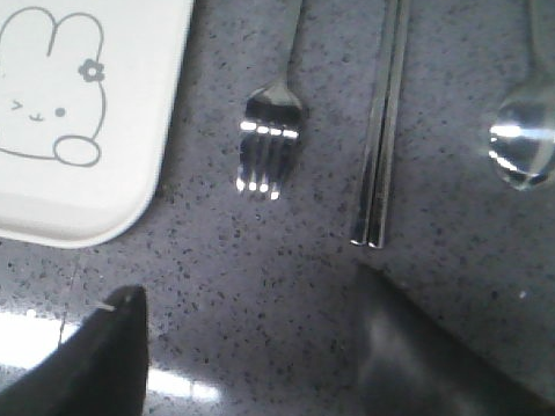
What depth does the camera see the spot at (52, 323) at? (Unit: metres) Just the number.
0.239
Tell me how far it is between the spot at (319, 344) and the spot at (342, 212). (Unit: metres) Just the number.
0.056
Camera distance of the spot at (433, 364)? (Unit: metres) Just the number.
0.084
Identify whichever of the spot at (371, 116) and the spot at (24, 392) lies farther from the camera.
spot at (371, 116)
